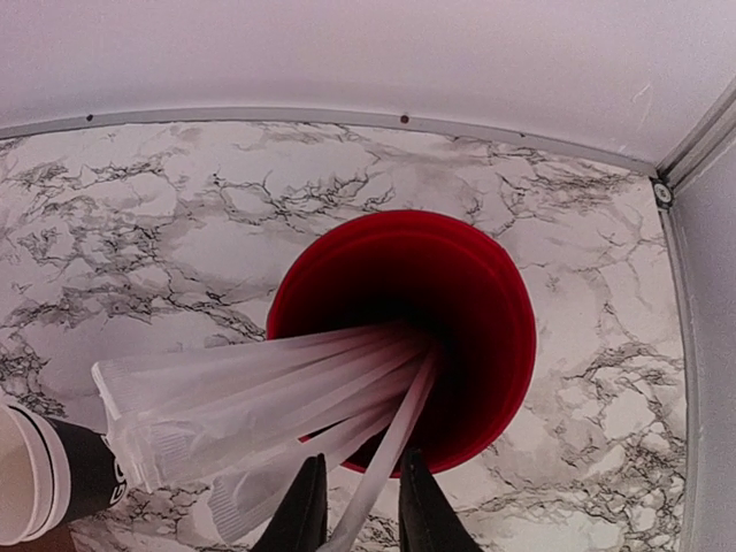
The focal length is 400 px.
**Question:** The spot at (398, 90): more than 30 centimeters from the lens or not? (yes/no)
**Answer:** yes

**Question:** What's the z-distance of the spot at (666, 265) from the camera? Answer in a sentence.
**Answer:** The spot at (666, 265) appears at a camera distance of 31.8 centimeters.

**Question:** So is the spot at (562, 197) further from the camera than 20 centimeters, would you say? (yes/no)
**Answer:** yes

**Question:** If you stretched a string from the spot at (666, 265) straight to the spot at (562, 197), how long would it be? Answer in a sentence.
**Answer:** The direct distance between the spot at (666, 265) and the spot at (562, 197) works out to 13.4 centimeters.

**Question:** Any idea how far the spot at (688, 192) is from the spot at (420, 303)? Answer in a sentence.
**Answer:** The spot at (688, 192) and the spot at (420, 303) are 40.4 centimeters apart.

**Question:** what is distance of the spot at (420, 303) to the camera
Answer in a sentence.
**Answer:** From the look of it, the spot at (420, 303) is 23.0 centimeters from the camera.

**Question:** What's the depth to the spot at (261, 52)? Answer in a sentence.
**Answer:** Along the camera's viewing axis, the spot at (261, 52) is 33.8 centimeters out.

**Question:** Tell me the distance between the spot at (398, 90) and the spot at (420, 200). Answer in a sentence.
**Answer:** Measured point to point, the spot at (398, 90) and the spot at (420, 200) are 12.4 centimeters apart.

